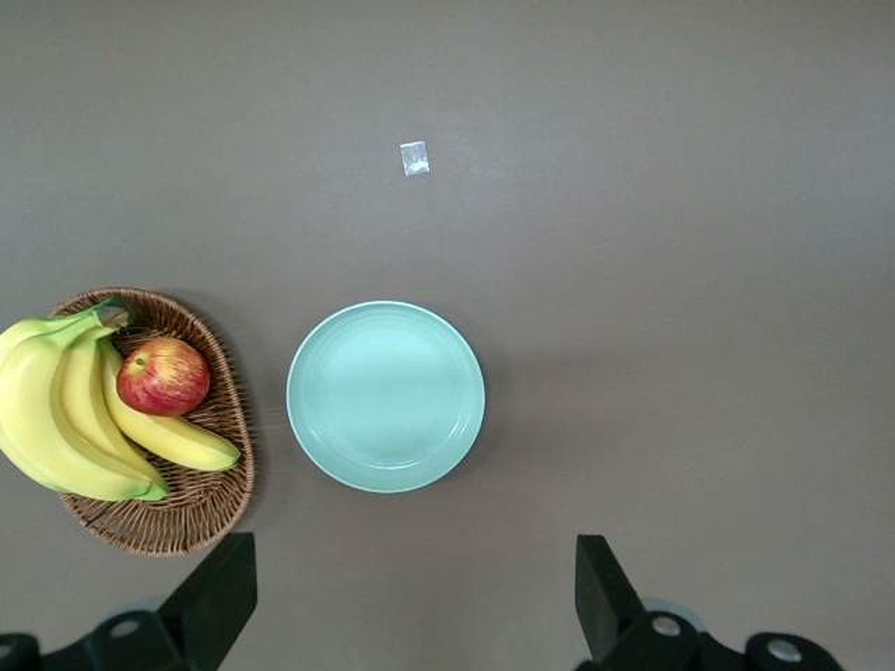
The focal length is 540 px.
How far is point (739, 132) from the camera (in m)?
0.53
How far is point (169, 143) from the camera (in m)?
0.53
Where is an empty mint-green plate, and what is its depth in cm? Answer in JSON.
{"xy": [385, 397], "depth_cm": 56.4}
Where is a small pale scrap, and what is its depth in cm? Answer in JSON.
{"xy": [414, 158], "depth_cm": 53.1}
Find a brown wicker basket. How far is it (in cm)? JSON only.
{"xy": [210, 489], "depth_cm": 57.5}
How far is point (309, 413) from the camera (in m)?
0.56
